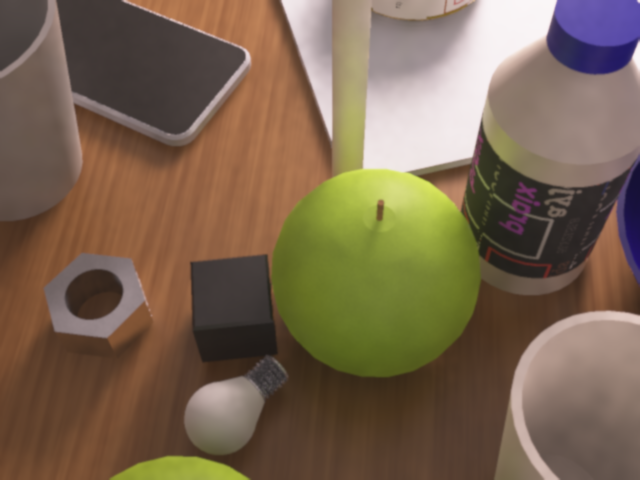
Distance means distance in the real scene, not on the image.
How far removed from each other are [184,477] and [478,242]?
16.6cm

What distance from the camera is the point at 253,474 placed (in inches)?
13.25

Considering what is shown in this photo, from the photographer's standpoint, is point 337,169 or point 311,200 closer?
point 311,200

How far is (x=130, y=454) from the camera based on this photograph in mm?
342

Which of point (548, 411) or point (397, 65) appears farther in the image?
point (397, 65)

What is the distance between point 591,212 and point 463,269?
58mm

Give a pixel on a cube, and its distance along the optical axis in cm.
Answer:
(233, 308), 34.0 cm

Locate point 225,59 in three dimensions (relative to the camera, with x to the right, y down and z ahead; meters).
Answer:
(-0.050, -0.096, 0.448)

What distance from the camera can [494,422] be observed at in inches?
13.66

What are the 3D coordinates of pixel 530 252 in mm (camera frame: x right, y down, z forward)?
(87, 5, 350)

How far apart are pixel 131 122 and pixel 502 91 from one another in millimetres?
200

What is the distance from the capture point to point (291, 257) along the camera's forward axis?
1.040 feet

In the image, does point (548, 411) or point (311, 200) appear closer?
point (548, 411)

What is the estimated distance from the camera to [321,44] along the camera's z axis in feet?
1.50

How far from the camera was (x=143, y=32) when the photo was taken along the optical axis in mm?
460

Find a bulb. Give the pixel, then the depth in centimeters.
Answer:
(231,408), 32.3 centimeters

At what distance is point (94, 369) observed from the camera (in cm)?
36.2

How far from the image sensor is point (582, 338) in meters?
0.27

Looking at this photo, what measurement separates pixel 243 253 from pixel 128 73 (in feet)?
0.41
